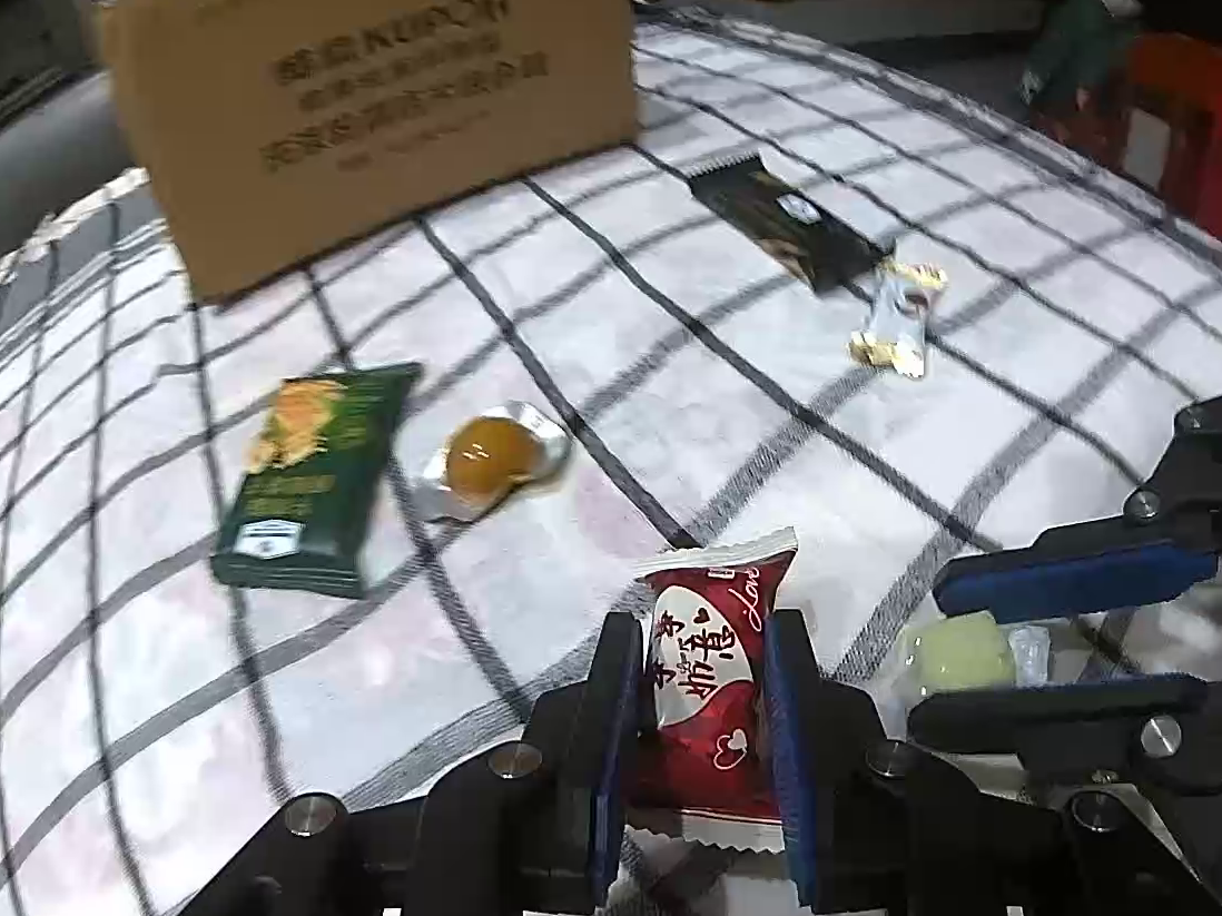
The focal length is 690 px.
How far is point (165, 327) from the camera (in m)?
0.246
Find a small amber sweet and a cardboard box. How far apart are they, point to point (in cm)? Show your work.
Small amber sweet: pixel (495, 452), depth ≈ 18.0 cm
Cardboard box: pixel (360, 66), depth ≈ 21.9 cm
Gap in the image plane ≈ 17.8 cm
Depth gap = 21.9 − 18.0 = 3.9 cm
Total distance = √(gap in the image plane² + depth gap²) = √(17.8² + 3.9²) = 18.2 cm
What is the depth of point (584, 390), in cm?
21.1
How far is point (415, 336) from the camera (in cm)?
23.1
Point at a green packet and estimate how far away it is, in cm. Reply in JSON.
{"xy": [297, 523], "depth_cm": 16.3}
